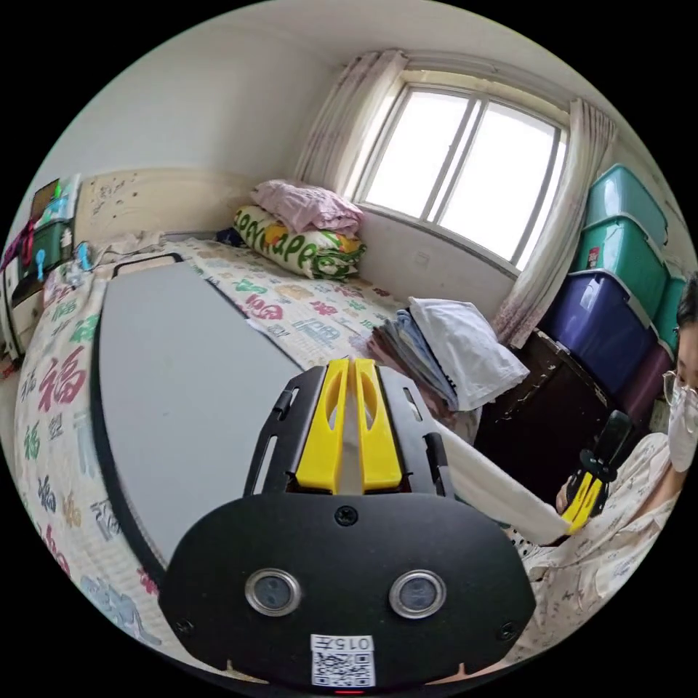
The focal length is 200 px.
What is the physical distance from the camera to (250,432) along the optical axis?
53.0 centimetres

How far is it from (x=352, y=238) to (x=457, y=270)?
3.981ft

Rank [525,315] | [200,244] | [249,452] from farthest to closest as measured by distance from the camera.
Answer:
[200,244], [525,315], [249,452]

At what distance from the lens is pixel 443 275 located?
1949 mm

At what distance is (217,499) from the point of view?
35.5cm

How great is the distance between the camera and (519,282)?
139.0cm

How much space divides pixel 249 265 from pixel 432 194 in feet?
7.284

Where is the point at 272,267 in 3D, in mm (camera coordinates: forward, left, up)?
(1855, 791, 902)

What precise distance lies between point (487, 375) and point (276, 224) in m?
2.283

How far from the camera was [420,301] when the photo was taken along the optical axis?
3.191 ft

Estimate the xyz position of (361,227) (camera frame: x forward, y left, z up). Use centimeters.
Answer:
(219.7, -12.8, 157.5)

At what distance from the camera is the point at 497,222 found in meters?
1.620

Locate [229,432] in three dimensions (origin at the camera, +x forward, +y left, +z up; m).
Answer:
(0.504, 0.349, -0.216)

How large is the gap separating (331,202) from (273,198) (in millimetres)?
673

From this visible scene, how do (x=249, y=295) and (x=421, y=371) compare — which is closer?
(x=421, y=371)

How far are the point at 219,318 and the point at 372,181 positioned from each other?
2838mm

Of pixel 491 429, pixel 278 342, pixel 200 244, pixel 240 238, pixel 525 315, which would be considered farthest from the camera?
pixel 240 238

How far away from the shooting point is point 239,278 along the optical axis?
54.53 inches

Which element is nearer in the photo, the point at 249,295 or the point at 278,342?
the point at 278,342

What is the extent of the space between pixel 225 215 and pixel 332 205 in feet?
5.549

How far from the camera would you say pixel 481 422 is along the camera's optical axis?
4.158 ft

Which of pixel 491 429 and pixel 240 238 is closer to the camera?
pixel 491 429

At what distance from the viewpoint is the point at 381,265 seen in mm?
2301
